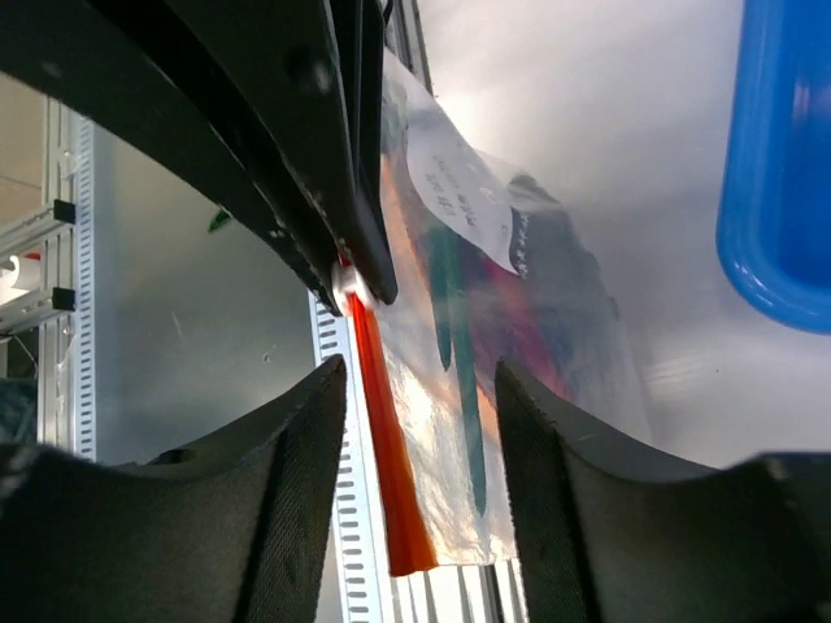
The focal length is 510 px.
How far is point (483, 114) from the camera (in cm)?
43.0
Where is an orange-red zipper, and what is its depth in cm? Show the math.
Pixel: (386, 487)
Edges: (374, 315), (414, 571)
Size in pixels = sqrt((414 - 374)**2 + (571 - 315)**2) = 259 px
Physical size ~ 6.5 cm
Depth = focal length * physical size / size in pixels = 510 * 6.5 / 259 = 12.8 cm
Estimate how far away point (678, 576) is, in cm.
4.8
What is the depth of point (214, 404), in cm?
51.9
